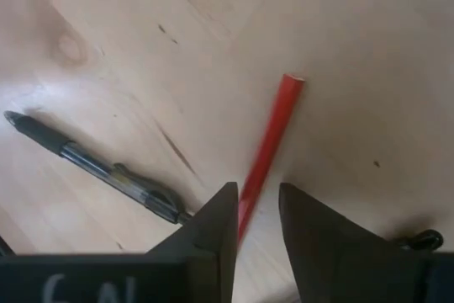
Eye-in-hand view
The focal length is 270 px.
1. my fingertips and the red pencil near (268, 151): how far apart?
About 1.8 centimeters from the red pencil near (268, 151).
